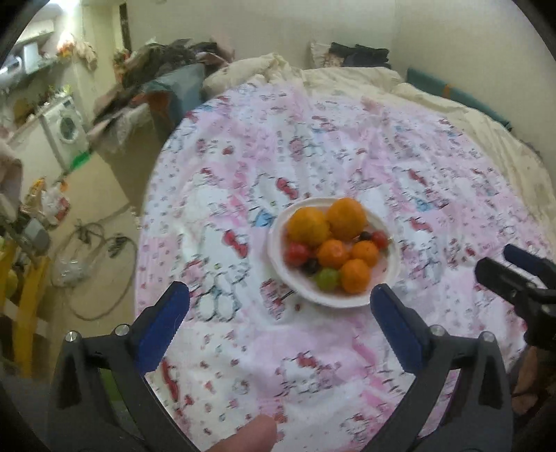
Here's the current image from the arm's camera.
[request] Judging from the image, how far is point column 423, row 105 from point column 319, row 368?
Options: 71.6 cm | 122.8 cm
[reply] 122.8 cm
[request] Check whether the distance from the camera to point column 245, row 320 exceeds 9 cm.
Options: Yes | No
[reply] Yes
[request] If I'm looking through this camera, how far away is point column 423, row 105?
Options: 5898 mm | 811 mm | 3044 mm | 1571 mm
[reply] 811 mm
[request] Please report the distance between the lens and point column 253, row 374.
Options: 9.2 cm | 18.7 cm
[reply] 18.7 cm
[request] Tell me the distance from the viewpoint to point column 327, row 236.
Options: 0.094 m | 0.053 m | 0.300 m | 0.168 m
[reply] 0.300 m
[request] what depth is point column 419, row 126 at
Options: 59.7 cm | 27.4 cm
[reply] 59.7 cm
